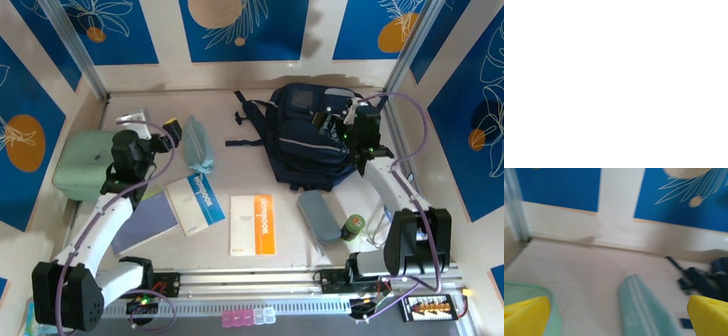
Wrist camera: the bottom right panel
[INFO] approach-axis distance from the jaw tips to the teal pouch at (644, 308): 146 millimeters.
[INFO] wrist-cam end effector alignment to the teal pouch at (644, 308): 58 millimeters right / 167 millimeters down.
